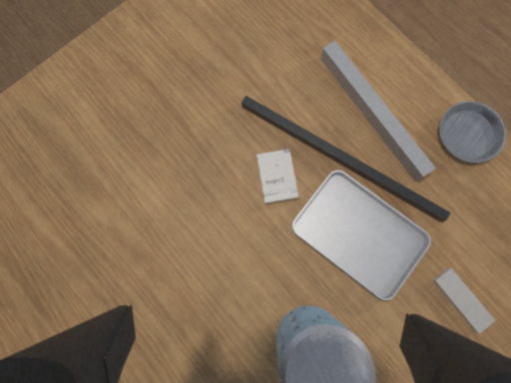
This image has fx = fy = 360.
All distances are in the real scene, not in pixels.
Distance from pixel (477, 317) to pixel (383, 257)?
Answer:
about 0.103 metres
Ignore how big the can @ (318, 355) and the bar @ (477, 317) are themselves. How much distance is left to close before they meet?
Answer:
about 0.106 metres
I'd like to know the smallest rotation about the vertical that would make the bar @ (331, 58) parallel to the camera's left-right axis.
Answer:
about 57 deg
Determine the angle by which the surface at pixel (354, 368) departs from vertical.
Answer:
about 90 deg
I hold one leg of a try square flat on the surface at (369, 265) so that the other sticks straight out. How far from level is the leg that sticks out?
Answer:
about 90 deg
